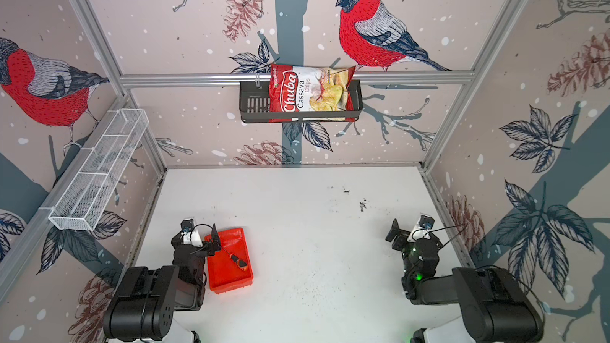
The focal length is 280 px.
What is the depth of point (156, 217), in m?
1.07
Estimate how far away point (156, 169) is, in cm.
124.7
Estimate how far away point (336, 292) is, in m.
0.88
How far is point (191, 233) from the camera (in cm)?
77.8
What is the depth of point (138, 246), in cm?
104.5
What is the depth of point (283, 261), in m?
0.95
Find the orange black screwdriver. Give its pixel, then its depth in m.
(242, 264), 0.905 m
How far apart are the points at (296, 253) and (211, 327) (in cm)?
35.1
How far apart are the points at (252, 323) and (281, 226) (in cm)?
34.2
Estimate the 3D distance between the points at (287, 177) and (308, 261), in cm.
45.7
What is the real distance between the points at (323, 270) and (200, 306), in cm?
41.1
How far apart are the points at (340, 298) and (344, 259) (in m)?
0.13
